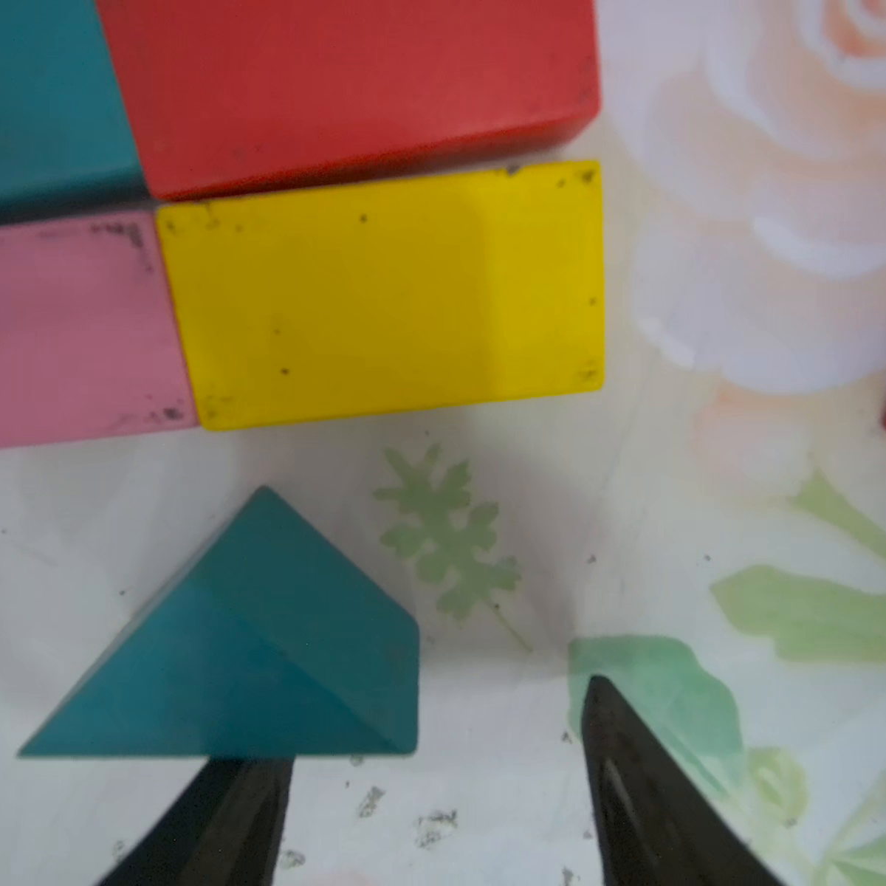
### left or right to line up w/ the free teal triangle at (270, 656)?
left

### up or down in the picture so the gripper points at the yellow brick at (408, 293)
up

### With 0.019m more along my pointing direction, would I still be short of the yellow brick at (408, 293)? Write 1 for yes and 0 for no.
0

### what depth is the free teal triangle at (270, 656) at
(in metres) Round it.
roughly 0.07m

